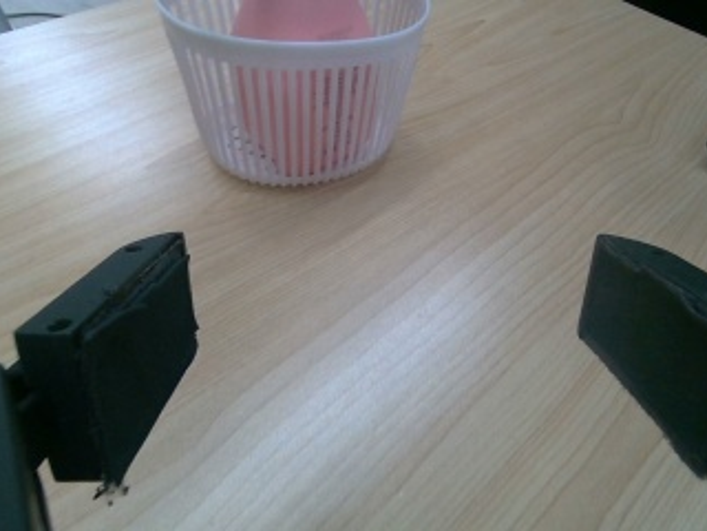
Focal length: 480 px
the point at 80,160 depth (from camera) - 11.9 in
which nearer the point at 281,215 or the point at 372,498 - the point at 372,498
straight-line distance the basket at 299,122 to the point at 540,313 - 6.3 in
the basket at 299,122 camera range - 9.8 in
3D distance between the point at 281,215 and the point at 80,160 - 5.4 in
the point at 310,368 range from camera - 8.9 in
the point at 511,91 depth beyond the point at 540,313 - 4.7 in
